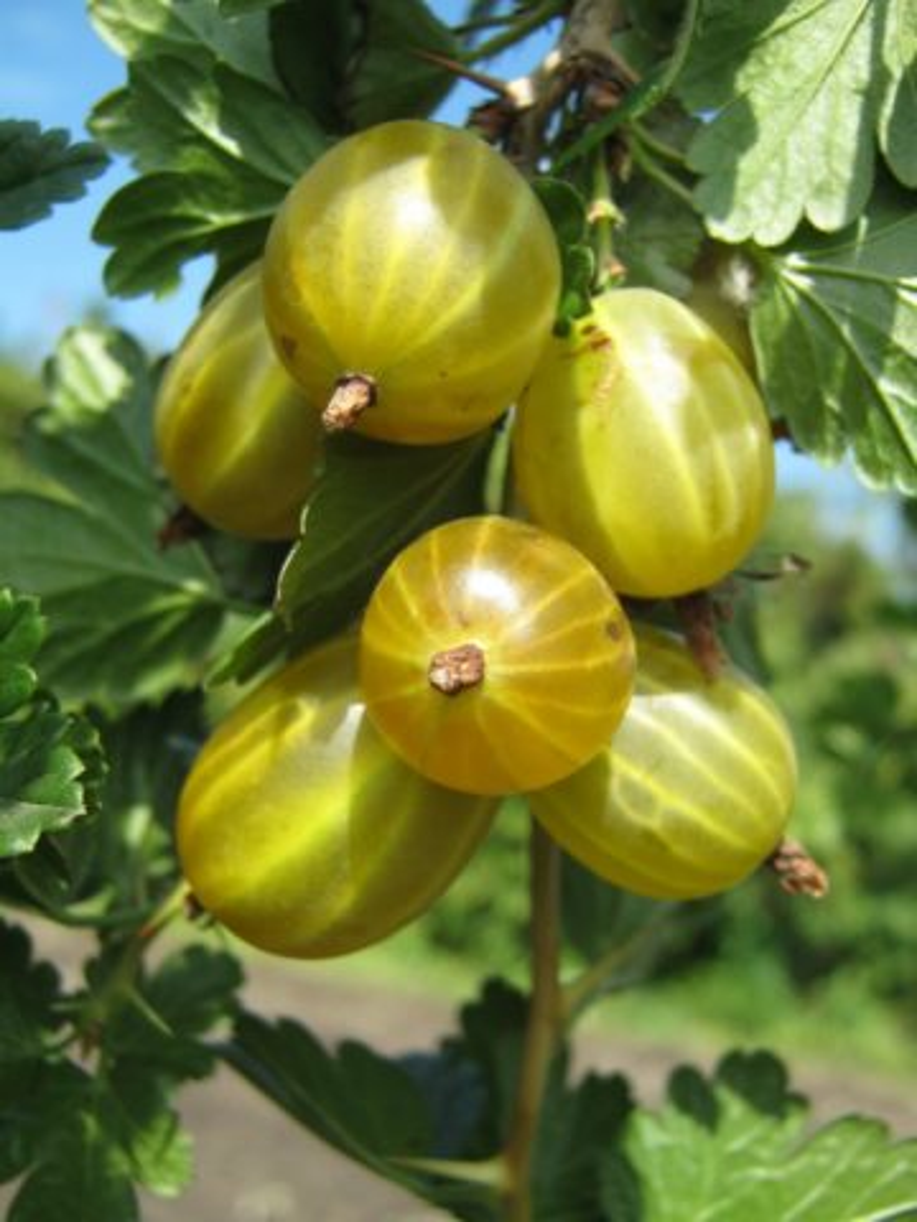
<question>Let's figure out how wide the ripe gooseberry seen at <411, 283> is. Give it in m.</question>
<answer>0.019</answer>
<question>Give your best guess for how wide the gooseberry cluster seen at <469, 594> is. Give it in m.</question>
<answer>0.038</answer>
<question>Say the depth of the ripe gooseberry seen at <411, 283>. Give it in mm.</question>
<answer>162</answer>
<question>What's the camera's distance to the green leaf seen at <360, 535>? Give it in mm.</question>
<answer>173</answer>
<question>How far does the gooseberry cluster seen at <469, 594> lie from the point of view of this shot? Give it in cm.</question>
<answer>16.2</answer>
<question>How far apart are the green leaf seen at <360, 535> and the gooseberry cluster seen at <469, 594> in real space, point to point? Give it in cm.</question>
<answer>1.4</answer>
